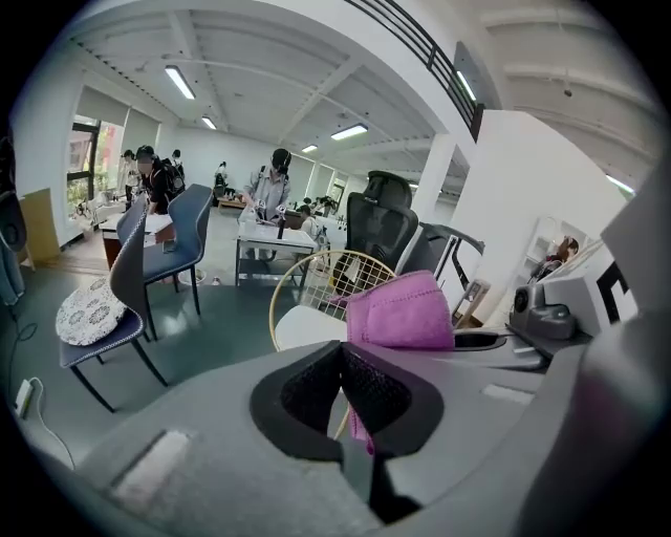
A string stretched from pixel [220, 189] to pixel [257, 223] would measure 12 ft.
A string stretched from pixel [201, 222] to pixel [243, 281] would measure 3 ft.
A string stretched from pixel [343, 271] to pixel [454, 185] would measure 14 ft.
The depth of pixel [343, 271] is 3 ft.
